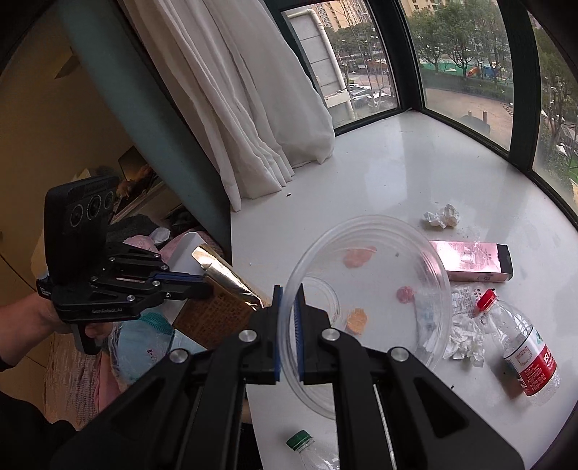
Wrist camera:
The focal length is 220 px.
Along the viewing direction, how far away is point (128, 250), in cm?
18.8
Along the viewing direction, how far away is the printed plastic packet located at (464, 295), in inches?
9.8
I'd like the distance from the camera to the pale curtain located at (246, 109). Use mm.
481
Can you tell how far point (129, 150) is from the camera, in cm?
94.8
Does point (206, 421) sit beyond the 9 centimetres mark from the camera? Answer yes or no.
no
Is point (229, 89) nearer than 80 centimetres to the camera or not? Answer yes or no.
yes
